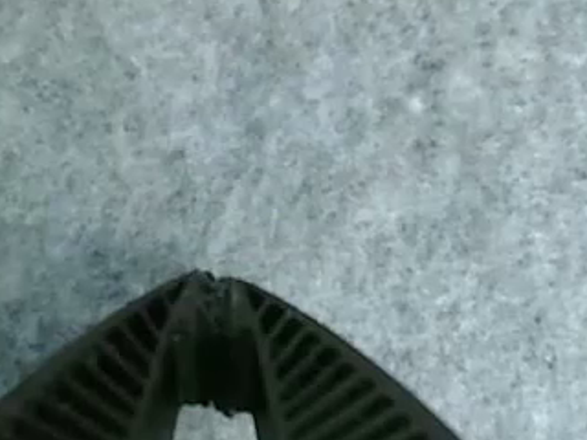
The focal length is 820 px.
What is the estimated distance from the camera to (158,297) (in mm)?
117

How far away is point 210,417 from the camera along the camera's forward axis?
0.134 m

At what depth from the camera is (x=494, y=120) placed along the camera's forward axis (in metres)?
0.141

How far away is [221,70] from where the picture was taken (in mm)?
136

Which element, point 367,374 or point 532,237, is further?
point 532,237

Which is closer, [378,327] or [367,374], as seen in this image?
[367,374]

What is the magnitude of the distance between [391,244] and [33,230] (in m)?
0.058

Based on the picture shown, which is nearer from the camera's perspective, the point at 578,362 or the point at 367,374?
the point at 367,374

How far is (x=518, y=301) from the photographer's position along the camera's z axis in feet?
0.461

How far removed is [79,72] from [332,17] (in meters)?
0.043

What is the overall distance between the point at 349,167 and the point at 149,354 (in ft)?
0.159

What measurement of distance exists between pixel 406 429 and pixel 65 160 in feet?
0.229

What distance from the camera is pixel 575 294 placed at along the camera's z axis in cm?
14.1

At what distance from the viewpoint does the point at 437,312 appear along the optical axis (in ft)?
0.454

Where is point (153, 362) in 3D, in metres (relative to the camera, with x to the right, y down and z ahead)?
(-0.018, 0.018, 0.106)

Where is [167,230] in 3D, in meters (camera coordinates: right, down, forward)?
(-0.020, 0.002, 0.134)

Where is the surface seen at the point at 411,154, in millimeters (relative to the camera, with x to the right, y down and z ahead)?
(20, -11, 139)

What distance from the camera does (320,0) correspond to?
0.138 metres

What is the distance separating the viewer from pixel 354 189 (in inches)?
5.42

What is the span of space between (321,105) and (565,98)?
4.3 centimetres
